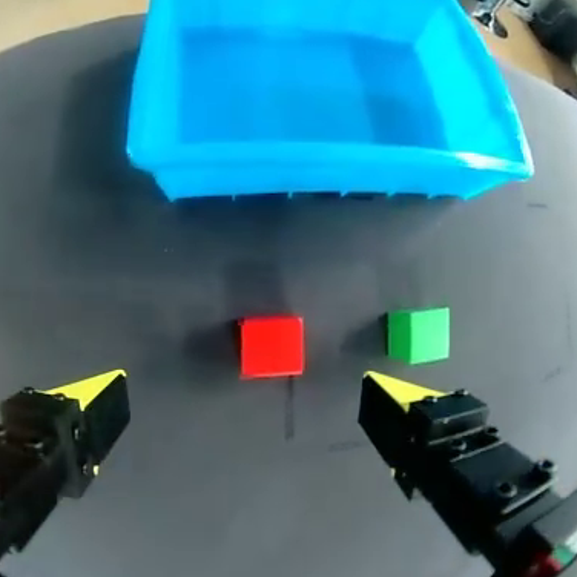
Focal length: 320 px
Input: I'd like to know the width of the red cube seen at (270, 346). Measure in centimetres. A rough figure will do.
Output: 3 centimetres.
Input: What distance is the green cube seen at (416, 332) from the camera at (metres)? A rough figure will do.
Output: 0.16 metres.
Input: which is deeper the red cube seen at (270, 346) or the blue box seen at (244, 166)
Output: The red cube.
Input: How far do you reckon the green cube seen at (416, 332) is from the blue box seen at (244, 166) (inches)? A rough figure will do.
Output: 5 inches.
